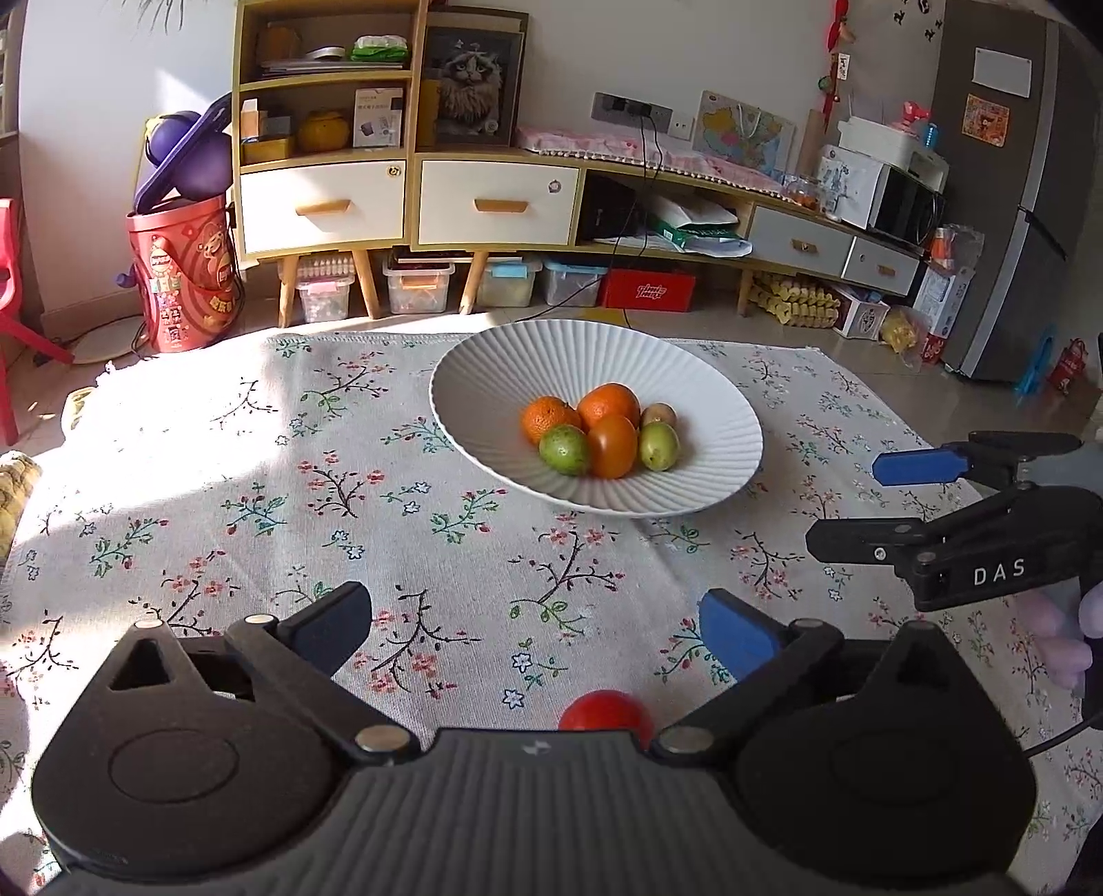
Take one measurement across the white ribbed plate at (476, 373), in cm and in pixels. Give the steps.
True span ≈ 20.4 cm
Edges: (430, 381), (763, 456)
Apparent span = √((763 − 430)² + (456 − 381)²) = 341 px
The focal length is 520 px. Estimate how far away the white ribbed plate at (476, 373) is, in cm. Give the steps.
Distance from the camera = focal length × true span / apparent span = 520 × 20.4 / 341 = 31.1 cm
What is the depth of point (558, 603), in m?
0.240
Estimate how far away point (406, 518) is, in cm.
26.8
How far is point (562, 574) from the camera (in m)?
0.253
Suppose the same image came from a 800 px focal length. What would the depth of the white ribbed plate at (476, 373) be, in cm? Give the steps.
Distance from the camera = focal length × true span / apparent span = 800 × 20.4 / 341 = 47.9 cm
